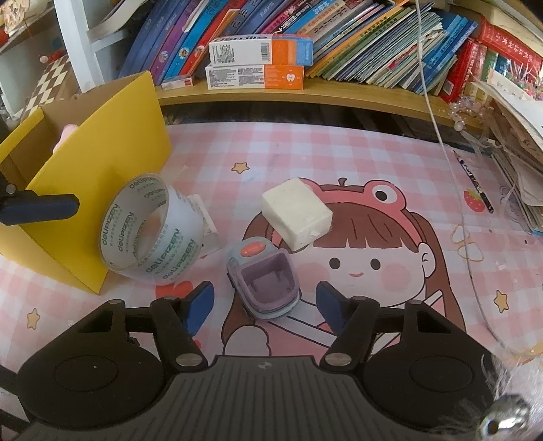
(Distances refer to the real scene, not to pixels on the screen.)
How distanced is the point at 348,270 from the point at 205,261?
0.399ft

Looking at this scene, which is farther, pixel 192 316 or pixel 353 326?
pixel 192 316

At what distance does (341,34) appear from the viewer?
295 mm

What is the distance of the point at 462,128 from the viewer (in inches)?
11.10

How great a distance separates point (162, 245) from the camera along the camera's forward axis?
0.522 feet

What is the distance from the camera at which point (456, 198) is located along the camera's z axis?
0.811ft

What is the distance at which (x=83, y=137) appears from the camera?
15.9 cm

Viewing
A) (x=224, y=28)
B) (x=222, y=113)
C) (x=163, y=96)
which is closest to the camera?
(x=224, y=28)

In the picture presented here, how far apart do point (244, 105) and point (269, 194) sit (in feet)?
1.007

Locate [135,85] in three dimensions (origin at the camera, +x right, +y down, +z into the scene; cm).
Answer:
(-13.2, -14.6, 21.1)

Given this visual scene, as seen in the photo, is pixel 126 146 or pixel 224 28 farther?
pixel 224 28

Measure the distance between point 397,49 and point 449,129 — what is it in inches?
6.50

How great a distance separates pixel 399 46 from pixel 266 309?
0.422m

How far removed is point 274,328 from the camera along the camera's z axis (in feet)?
0.580

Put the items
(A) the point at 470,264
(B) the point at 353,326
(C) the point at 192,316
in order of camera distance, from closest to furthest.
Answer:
(B) the point at 353,326
(C) the point at 192,316
(A) the point at 470,264

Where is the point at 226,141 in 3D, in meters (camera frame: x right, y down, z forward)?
(-0.047, -0.112, 0.323)

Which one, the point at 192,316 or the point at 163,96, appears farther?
the point at 163,96

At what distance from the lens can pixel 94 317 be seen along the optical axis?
6.9 centimetres

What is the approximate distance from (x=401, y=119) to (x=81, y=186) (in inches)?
22.48

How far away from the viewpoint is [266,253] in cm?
16.6

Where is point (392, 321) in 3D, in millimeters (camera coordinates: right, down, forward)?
(47, 34, 78)

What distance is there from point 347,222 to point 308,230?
2.22 inches

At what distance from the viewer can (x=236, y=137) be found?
1.075 ft
